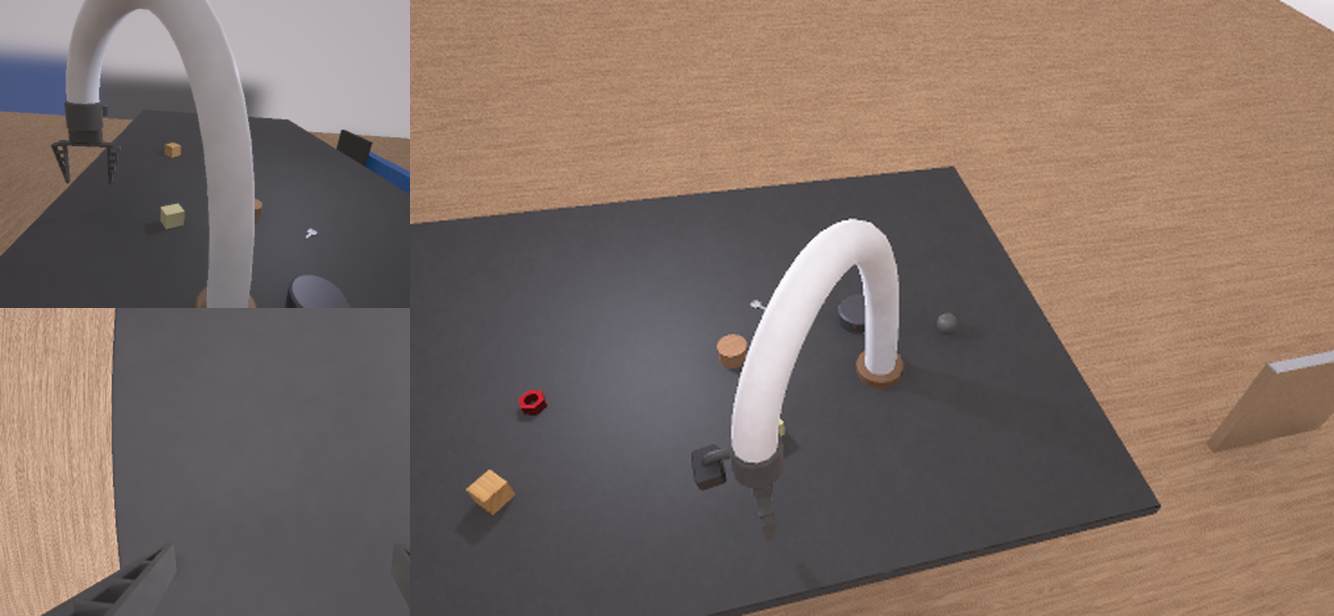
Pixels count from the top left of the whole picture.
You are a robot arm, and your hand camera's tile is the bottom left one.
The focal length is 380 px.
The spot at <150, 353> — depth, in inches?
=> About 8.4 in from the camera.
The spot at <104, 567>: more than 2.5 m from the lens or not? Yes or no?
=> No
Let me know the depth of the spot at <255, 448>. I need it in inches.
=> 8.2 in.
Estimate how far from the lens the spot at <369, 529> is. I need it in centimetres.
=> The camera is 20.3 cm from the spot at <369, 529>.
